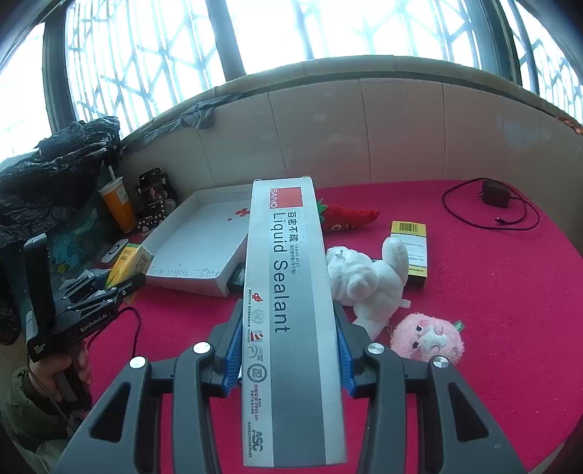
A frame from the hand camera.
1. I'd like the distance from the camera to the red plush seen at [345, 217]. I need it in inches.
around 13.8 in
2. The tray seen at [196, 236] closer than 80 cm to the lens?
yes
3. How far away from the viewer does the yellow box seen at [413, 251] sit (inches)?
around 10.5 in
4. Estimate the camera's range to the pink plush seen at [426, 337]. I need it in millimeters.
around 157 mm
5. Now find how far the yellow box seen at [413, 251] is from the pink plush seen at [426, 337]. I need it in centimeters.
around 14.1 cm
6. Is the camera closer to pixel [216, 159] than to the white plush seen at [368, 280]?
no
